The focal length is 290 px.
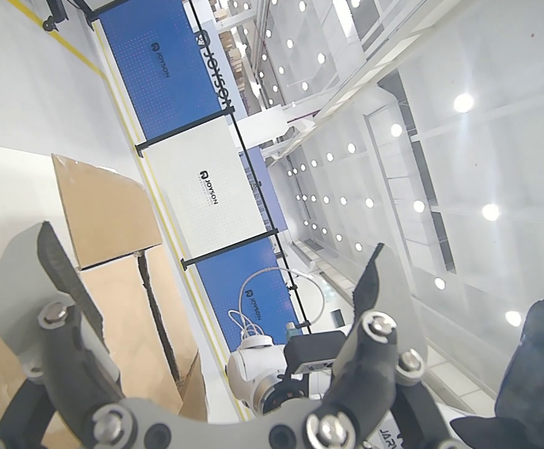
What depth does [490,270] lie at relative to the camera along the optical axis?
15.473 ft

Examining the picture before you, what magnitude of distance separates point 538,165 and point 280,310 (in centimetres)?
348.0

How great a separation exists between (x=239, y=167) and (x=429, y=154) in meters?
3.475

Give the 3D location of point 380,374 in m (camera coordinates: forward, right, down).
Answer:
(0.075, 0.027, 0.037)

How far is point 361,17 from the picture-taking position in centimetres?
491.9

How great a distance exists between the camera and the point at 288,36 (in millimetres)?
6632

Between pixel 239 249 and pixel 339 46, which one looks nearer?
pixel 239 249

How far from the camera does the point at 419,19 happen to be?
12.973ft

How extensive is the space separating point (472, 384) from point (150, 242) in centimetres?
643.7

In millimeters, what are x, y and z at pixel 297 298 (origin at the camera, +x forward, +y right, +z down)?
(3551, 297, 885)

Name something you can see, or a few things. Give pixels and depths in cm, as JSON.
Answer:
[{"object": "box", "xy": [113, 210], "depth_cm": 35.0}]

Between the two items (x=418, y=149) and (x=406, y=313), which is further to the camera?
(x=418, y=149)

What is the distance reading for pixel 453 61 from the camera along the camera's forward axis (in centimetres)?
429.2

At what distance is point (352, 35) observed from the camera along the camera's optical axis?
5.090m

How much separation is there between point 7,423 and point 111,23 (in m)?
3.922

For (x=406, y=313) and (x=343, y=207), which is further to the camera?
(x=343, y=207)

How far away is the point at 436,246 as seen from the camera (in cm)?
553.6

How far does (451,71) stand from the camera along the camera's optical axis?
4.354m
